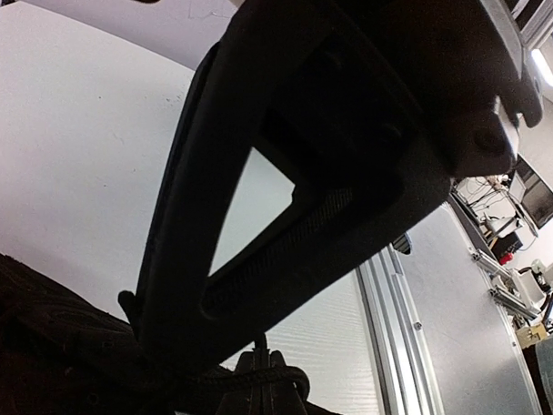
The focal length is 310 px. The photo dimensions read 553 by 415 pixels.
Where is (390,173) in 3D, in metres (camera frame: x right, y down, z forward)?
(0.025, -0.007, 0.064)

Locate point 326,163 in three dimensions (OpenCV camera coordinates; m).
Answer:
(0.012, -0.010, 0.070)

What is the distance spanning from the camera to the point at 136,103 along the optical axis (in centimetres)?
36.5

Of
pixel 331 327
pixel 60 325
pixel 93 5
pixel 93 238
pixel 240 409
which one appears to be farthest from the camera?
pixel 93 5

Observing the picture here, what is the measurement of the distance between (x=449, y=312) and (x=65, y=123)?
602 millimetres

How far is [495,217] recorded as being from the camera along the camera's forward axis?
3.117 meters

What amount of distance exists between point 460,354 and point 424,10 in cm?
49.1

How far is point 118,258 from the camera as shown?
0.720 feet

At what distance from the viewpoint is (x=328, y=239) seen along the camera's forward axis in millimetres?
64

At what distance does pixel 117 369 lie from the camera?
0.087 meters

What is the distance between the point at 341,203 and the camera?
0.069m

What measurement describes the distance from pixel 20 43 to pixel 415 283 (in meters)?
0.701

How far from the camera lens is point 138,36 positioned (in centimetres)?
49.1

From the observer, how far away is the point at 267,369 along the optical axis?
0.078 metres

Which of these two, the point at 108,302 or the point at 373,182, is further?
the point at 108,302

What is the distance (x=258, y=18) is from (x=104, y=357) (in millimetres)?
110

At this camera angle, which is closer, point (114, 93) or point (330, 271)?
point (330, 271)

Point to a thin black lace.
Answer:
(290,378)
